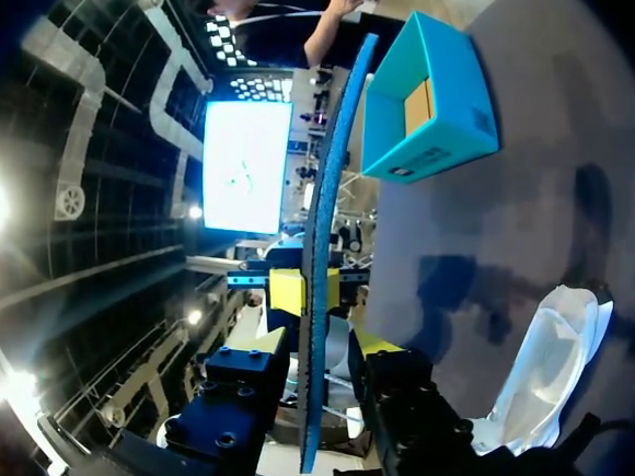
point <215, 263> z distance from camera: 6.31 meters.
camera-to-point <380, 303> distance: 0.74 meters.
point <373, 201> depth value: 3.31 meters.
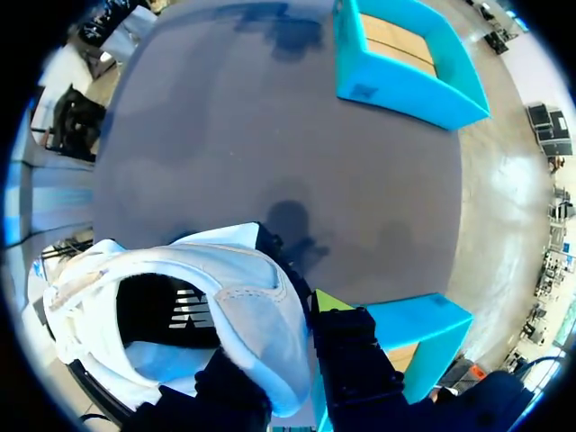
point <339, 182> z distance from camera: 0.32 meters.
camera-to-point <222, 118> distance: 0.29 meters.
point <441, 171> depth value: 0.33 meters.
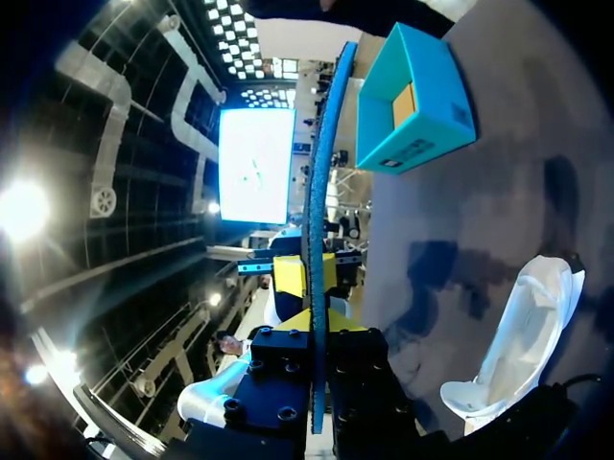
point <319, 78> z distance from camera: 5.18 meters.
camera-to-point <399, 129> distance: 0.31 meters.
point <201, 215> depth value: 5.52 meters.
